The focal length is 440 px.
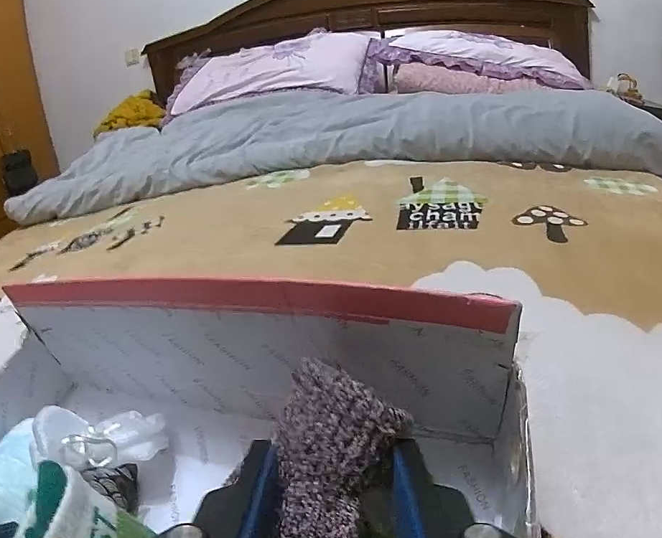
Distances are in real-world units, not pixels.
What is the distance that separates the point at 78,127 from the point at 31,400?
2701 mm

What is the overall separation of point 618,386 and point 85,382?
1.137 ft

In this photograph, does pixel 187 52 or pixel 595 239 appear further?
pixel 187 52

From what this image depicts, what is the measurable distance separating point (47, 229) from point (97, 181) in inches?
6.65

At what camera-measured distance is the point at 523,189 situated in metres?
0.588

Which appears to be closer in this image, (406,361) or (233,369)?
(406,361)

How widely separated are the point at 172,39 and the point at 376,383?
234.4 cm

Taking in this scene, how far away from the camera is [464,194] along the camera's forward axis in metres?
0.586

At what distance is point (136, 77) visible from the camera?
83.94 inches

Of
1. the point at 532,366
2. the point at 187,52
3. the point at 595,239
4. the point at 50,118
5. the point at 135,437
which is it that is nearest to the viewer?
the point at 135,437

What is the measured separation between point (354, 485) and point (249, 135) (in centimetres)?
90.7

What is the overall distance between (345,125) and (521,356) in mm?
678

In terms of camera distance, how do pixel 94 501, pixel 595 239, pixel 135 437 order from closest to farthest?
pixel 94 501, pixel 135 437, pixel 595 239

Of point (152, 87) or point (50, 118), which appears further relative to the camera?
point (50, 118)

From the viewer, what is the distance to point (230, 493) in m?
0.085

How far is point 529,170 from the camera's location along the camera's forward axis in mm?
690

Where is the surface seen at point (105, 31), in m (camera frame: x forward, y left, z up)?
(2.016, 1.250, 1.399)

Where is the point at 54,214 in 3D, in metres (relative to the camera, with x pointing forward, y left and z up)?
(0.988, 0.715, 0.168)

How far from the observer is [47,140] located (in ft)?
7.655

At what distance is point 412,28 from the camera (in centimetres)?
174.8

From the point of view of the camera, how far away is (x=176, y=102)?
1.496 m

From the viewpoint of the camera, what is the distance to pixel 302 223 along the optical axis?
56.1 centimetres

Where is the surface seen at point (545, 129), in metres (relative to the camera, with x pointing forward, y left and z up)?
(0.713, -0.383, 0.267)
